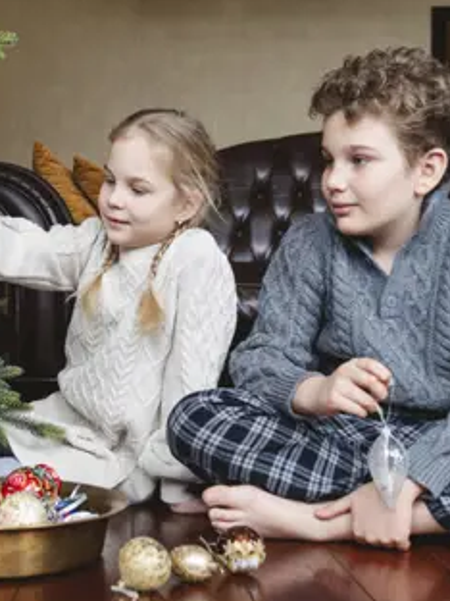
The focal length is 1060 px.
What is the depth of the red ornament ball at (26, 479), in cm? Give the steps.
Edges: (1, 484), (61, 484)
Real span ≈ 8.6 cm
Span in the image = 61 - 1 = 60 px
Distance = focal length * real span / span in the image = 1060 * 8.6 / 60 = 151.9 cm
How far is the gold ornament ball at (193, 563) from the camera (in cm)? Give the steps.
Edges: (172, 565), (221, 566)
Real span ≈ 6.5 cm
Span in the image = sqrt((221 - 172)^2 + (566 - 565)^2) = 49 px
Distance = focal length * real span / span in the image = 1060 * 6.5 / 49 = 140.6 cm
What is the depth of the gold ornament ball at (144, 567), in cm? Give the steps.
Edges: (144, 535), (144, 592)
Real span ≈ 7.2 cm
Span in the image = 592 - 535 = 57 px
Distance = focal length * real span / span in the image = 1060 * 7.2 / 57 = 133.9 cm
